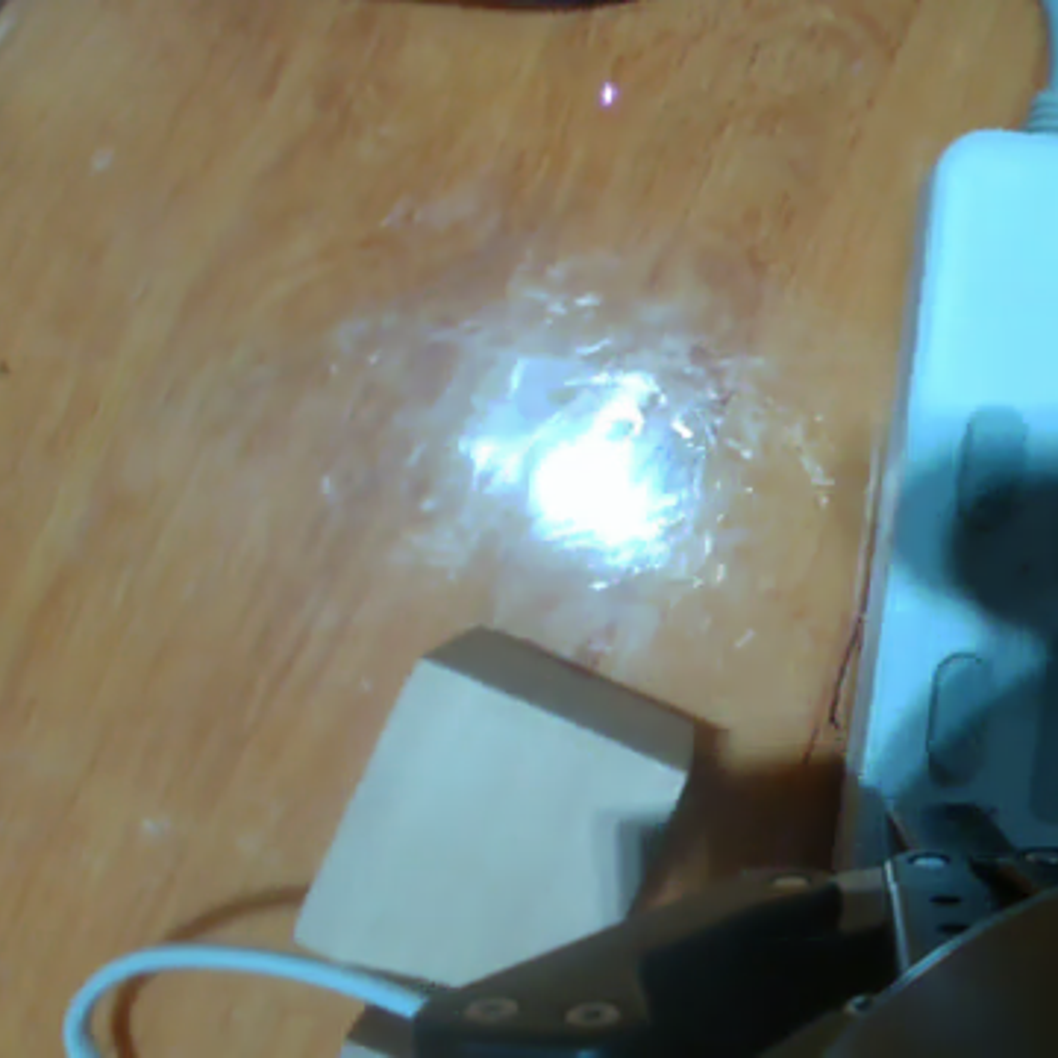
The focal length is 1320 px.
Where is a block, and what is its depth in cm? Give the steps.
Location: (512, 803)
Endpoints: (433, 979), (574, 669)
Size in the image = √((574 - 433)² + (979 - 669)²) = 341 px
Physical size ≈ 5.9 cm
Distance from the camera = focal length × physical size / size in the image = 1320 × 5.9 / 341 = 22.8 cm
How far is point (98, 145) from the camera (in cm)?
26.2
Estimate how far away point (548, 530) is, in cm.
26.1
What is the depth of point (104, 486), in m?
0.263
